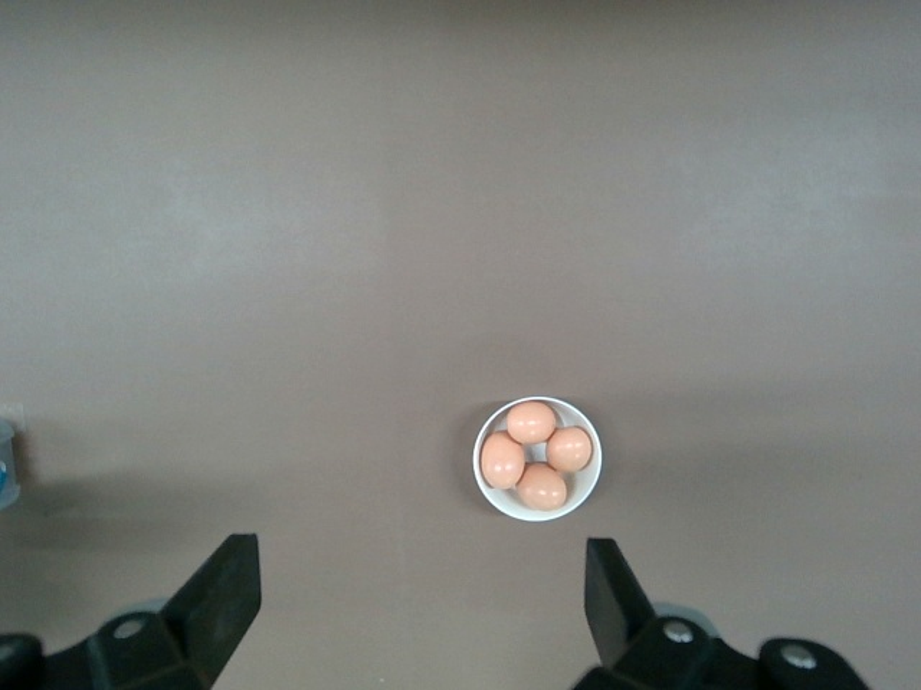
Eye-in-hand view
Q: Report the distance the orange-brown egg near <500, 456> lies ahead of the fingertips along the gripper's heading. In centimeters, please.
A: around 34.2 centimeters
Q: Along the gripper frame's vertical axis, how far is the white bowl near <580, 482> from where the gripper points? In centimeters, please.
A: 11.1 centimeters down
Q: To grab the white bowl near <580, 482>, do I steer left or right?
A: right
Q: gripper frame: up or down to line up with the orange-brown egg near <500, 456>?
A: down
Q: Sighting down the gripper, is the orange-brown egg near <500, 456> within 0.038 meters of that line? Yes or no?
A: no
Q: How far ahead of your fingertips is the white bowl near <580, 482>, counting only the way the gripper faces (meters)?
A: around 0.354 meters
